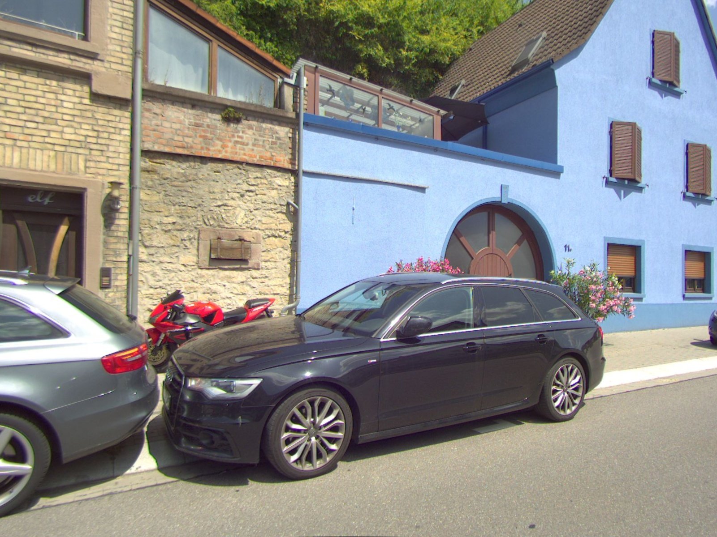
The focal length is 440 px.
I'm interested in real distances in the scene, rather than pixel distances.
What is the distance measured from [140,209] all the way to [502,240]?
908 cm

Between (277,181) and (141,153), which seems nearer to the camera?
(141,153)

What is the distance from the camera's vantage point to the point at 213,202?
6.86m

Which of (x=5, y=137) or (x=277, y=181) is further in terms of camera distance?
(x=277, y=181)

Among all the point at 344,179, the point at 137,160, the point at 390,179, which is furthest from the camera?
the point at 390,179

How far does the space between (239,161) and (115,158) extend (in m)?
1.84

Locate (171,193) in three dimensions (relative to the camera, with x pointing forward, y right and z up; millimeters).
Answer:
(6594, -2799, 1087)

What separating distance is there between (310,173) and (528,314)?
4.49 m

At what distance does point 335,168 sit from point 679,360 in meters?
6.88

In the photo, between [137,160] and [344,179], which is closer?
[137,160]

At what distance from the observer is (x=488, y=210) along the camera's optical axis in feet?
33.3

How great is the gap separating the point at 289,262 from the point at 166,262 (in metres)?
1.93

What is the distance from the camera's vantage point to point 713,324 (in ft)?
30.7

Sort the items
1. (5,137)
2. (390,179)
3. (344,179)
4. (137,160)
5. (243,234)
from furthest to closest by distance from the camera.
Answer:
(390,179), (344,179), (243,234), (137,160), (5,137)

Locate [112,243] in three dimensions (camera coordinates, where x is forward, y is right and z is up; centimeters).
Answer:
(580, -325, 32)

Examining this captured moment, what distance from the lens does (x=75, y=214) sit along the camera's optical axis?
563cm

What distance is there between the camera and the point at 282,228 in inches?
290

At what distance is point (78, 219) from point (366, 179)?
15.1 feet

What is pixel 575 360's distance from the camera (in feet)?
15.8

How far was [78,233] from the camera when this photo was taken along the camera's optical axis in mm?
5636

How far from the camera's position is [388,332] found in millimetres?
3613

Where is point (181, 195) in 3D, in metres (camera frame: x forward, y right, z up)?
(6.68, -2.70, 1.06)

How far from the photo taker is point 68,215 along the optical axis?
18.8ft
